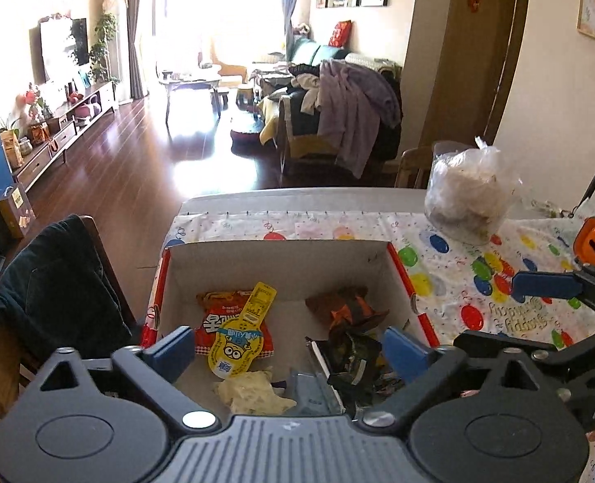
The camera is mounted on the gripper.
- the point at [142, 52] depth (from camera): 345.7 cm
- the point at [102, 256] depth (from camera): 57.5 cm
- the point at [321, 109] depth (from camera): 178.4 cm
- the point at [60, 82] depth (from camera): 228.8 cm
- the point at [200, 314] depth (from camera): 38.8 cm
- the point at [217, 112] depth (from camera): 337.3 cm
